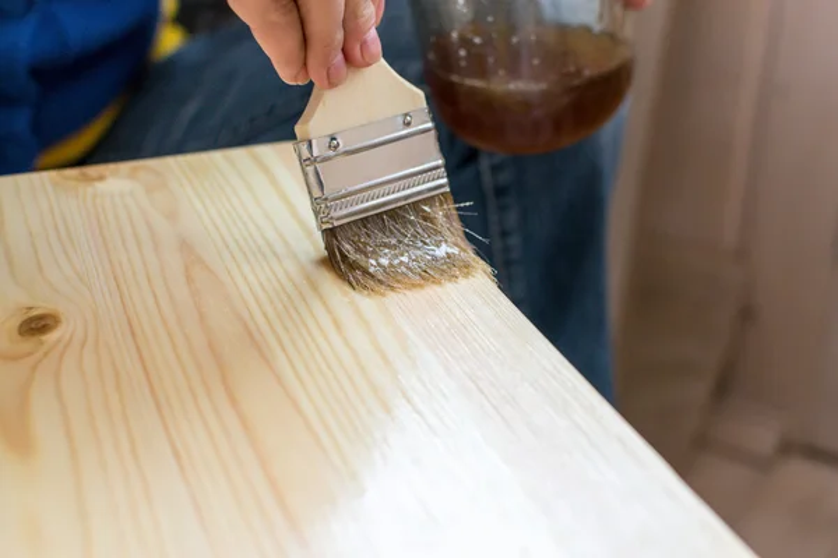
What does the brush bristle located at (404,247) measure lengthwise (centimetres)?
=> 6.5 cm
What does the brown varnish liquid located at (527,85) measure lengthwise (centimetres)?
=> 10.5 cm
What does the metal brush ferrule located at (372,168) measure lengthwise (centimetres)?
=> 6.3 cm
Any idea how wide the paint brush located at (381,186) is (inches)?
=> 2.5 in
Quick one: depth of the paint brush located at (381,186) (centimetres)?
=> 62.5 cm
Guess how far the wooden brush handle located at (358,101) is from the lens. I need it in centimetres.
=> 61.0 cm
